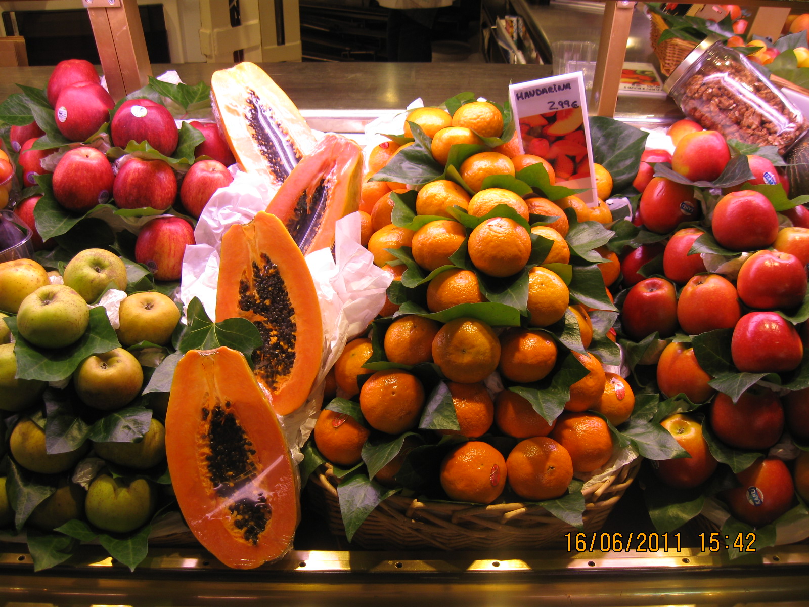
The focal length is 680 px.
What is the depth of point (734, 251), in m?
0.806
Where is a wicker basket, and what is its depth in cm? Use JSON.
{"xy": [466, 518], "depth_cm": 67.0}
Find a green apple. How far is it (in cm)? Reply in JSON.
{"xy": [36, 450], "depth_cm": 67.6}
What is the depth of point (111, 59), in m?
1.002
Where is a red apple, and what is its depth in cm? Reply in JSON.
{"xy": [694, 449], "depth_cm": 74.4}
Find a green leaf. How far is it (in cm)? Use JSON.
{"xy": [64, 355], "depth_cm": 67.8}
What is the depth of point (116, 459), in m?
0.687
